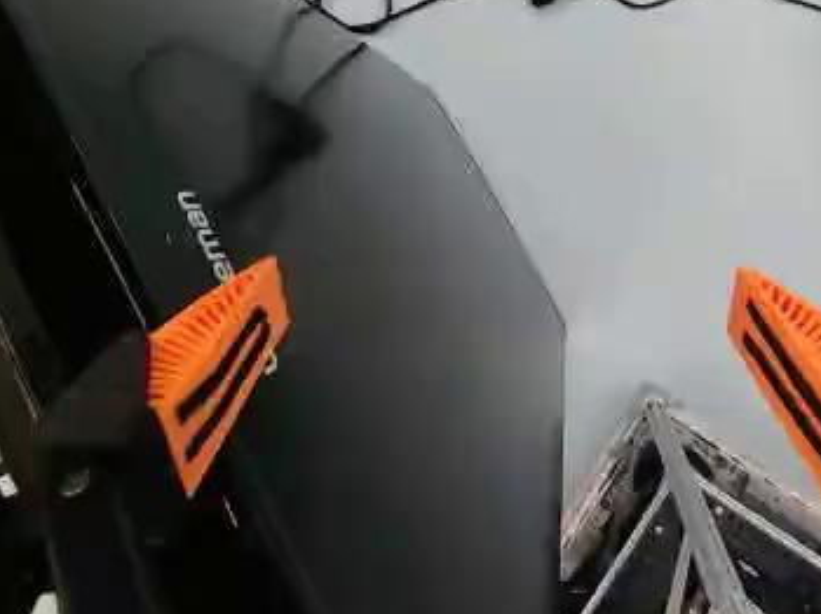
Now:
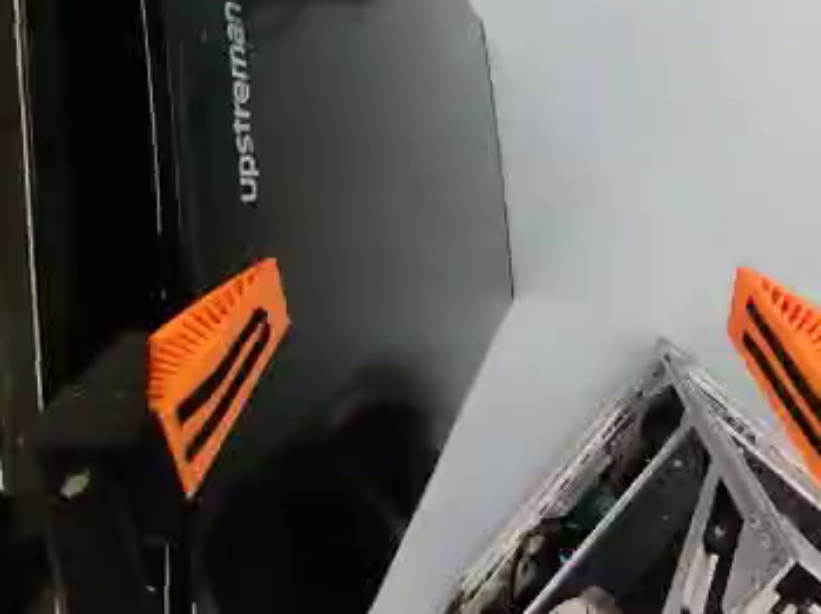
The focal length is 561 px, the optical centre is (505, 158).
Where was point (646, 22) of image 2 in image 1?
[590, 68]
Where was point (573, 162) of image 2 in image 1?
[537, 215]
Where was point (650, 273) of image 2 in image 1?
[627, 316]
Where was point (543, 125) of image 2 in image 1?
[502, 182]
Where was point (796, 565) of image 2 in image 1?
out of view
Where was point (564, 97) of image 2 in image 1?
[520, 151]
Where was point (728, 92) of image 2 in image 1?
[680, 127]
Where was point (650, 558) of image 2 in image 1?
out of view
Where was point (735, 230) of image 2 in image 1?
[705, 263]
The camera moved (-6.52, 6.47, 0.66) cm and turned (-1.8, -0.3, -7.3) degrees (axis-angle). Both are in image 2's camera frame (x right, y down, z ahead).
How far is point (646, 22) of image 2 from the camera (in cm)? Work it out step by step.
Same point in image 1: (590, 68)
Lens distortion: small
Without the rotation = (590, 68) rotated by (1.8, 0.3, 7.3) degrees = (605, 62)
Shift in x = 605 - 646 = -41 px
Pixels from centre = 605 - 505 = 100 px
Depth = (focal length * move right - pixels from centre * move ahead) / shift = (561 * (-6.52) - 100 * 0.66) / (-41) = (-3657.72 - 66) / (-41) = -3723.72 / (-41) = 90.8 cm
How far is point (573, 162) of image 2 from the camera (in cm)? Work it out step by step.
Same point in image 1: (537, 215)
Lens distortion: small
Without the rotation = (537, 215) rotated by (1.8, 0.3, 7.3) degrees = (533, 201)
Shift in x = 533 - 573 = -40 px
Pixels from centre = 533 - 505 = 28 px
Depth = (focal length * move right - pixels from centre * move ahead) / shift = (561 * (-6.52) - 28 * 0.66) / (-40) = (-3657.72 - 18.48) / (-40) = -3676.2 / (-40) = 91.9 cm
